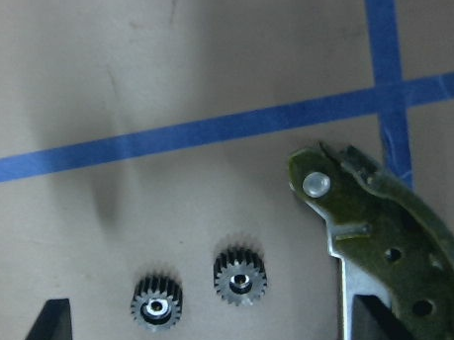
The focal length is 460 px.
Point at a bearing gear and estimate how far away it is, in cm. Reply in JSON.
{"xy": [239, 268], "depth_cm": 18.7}
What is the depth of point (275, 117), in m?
0.175
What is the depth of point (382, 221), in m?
0.165
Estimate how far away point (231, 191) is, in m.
0.185
